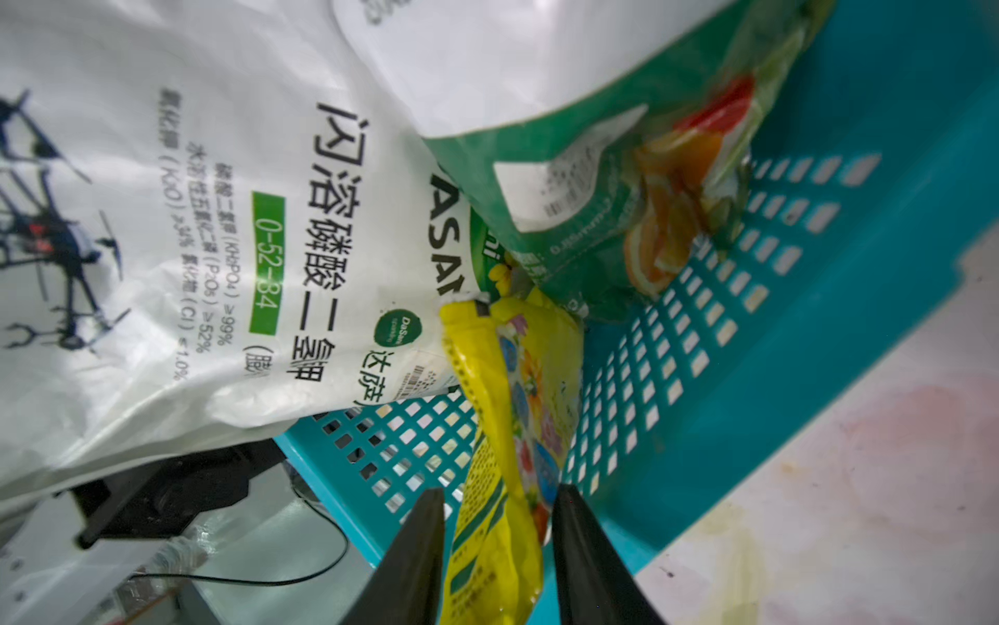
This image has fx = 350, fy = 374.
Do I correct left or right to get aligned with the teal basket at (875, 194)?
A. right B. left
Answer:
A. right
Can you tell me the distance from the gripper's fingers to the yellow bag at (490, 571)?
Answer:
21 millimetres
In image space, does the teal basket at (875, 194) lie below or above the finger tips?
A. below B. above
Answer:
B. above
